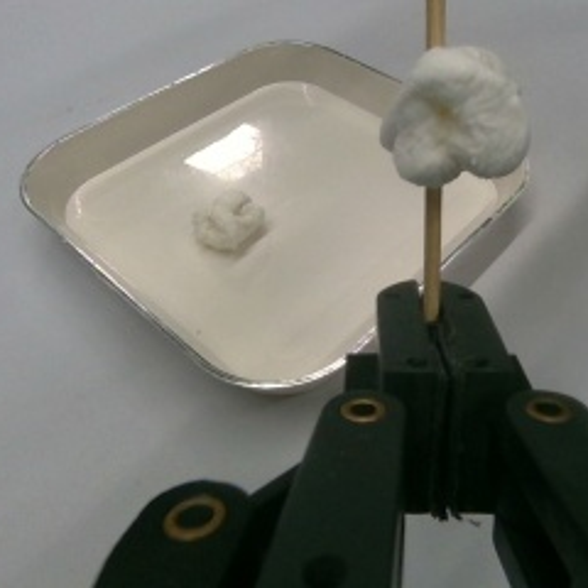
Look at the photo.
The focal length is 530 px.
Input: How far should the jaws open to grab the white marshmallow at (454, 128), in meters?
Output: 0.023 meters
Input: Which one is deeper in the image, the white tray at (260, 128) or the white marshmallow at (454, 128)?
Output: the white tray
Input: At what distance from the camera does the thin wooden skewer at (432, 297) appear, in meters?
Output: 0.097 meters
